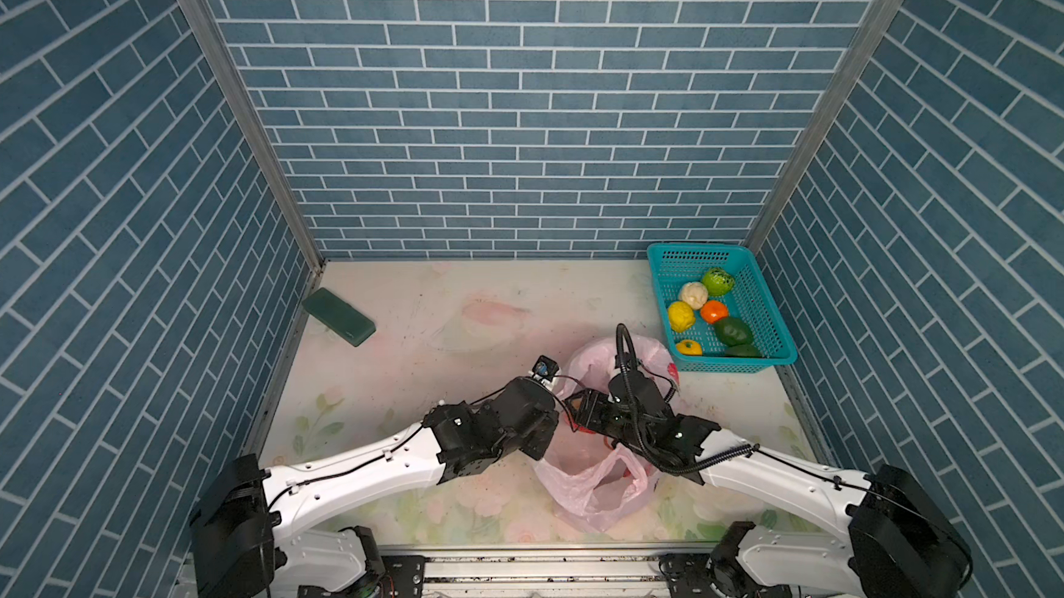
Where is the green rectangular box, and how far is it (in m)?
(335, 315), 1.121 m
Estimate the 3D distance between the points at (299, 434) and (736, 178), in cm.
114.3
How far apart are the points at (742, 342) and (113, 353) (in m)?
1.154
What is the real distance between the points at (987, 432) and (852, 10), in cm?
73.6
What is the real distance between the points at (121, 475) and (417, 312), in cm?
62.3
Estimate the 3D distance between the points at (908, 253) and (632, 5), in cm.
63.5
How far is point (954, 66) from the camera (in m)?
0.682
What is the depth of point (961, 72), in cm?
68.3
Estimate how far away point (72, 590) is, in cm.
57.1
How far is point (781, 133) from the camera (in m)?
0.996
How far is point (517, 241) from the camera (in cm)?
123.6
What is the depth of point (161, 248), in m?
0.727
